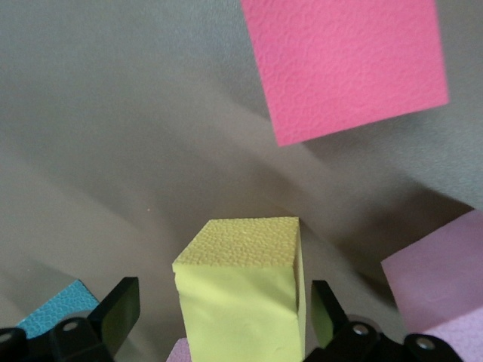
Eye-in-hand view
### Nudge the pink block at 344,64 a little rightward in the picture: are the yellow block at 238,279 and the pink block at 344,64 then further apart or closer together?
Further apart

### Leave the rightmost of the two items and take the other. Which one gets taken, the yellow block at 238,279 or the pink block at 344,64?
The yellow block

